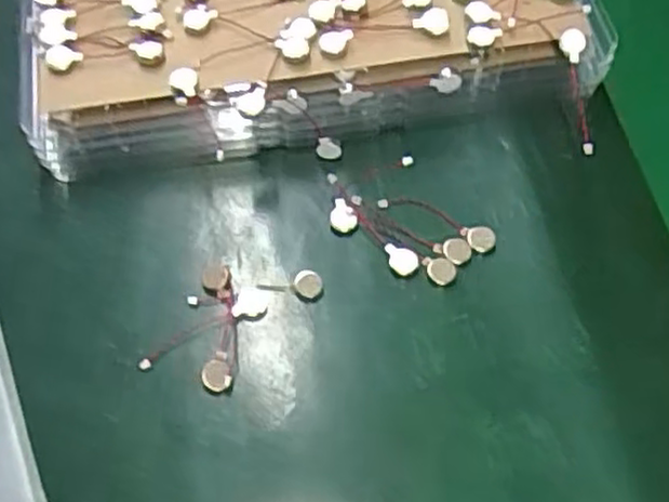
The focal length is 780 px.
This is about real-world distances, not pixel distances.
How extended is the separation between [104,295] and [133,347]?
2.3 cm

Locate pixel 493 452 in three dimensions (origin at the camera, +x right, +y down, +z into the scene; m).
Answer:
(0.048, 0.061, 0.238)

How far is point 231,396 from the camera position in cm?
25.5

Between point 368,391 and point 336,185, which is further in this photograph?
point 336,185

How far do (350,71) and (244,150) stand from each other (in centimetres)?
5.0

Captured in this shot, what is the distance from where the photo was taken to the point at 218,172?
300 millimetres

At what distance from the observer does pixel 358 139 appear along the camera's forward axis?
11.72 inches

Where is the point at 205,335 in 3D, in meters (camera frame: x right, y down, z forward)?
(-0.043, 0.029, 0.263)

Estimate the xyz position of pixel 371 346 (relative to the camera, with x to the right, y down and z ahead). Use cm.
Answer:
(1.2, 3.2, 26.3)

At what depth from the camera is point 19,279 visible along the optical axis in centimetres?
27.5

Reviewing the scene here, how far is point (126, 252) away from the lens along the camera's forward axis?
10.99 inches

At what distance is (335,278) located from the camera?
277mm

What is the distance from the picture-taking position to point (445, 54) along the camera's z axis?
11.19 inches

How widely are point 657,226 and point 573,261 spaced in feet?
0.112

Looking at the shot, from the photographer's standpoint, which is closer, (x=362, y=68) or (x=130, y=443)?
(x=130, y=443)

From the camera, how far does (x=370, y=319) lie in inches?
10.59

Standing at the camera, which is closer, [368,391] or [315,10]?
[368,391]

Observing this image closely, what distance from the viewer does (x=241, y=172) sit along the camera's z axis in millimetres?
301

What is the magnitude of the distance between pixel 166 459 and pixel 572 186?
17.2 centimetres

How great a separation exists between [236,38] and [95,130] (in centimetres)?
6.1

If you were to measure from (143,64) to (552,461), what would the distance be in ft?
0.632
